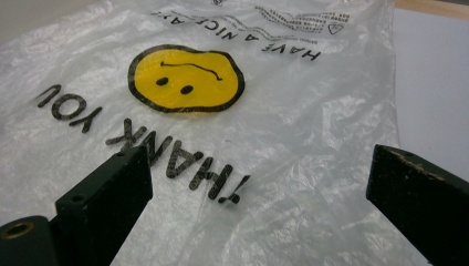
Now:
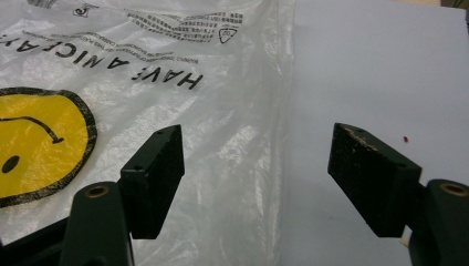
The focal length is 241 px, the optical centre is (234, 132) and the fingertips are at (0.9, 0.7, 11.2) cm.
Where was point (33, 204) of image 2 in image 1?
[207, 114]
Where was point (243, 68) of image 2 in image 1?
[353, 50]
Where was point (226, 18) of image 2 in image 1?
[335, 17]
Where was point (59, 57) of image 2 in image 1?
[206, 29]
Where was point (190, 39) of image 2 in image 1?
[302, 30]
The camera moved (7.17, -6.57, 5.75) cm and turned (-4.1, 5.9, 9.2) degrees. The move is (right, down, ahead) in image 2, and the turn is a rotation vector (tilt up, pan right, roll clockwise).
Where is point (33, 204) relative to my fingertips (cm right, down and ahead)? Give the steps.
Same point in image 1: (207, 114)
Lens distortion: small
With the camera's turn undone = (207, 114) rotated by (4.1, -5.9, -9.2) degrees = (177, 103)
Disparity in x = 177 - 33 = 144 px
Pixels from centre = 177 - 234 = -57 px
Depth = (focal length · move right - pixels from centre · move ahead) / disparity = (241 · 7.17 - (-57) · 5.75) / 144 = (1727.97 - (-327.75)) / 144 = 2055.72 / 144 = 14.3 cm
Right of the camera = (x - centre x) · depth / focal length = (33 - 234) · 14.3 / 241 = -11.9 cm
Down from the camera = (y - centre y) · depth / focal length = (204 - 132) · 14.3 / 241 = 4.3 cm
Offset = (right, down, depth) - fingertips = (-11.9, 4.3, 14.3) - (0.9, 0.7, 11.2) = (-12.8, 3.6, 3.1) cm
Between the fingers? no
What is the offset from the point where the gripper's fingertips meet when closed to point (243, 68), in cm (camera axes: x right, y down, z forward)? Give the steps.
Same point in image 1: (353, 50)
Lens distortion: small
With the camera's turn undone = (353, 50) rotated by (4.1, -5.9, -9.2) degrees = (311, 18)
Disparity in x = 311 - 243 = 68 px
Pixels from centre = 311 - 234 = 77 px
Depth = (focal length · move right - pixels from centre · move ahead) / disparity = (241 · 7.17 - 77 · 5.75) / 68 = (1727.97 - 442.75) / 68 = 1285.22 / 68 = 18.9 cm
Right of the camera = (x - centre x) · depth / focal length = (243 - 234) · 18.9 / 241 = 0.7 cm
Down from the camera = (y - centre y) · depth / focal length = (68 - 132) · 18.9 / 241 = -5.0 cm
Offset = (right, down, depth) - fingertips = (0.7, -5.0, 18.9) - (0.9, 0.7, 11.2) = (-0.2, -5.7, 7.7) cm
Between the fingers? no
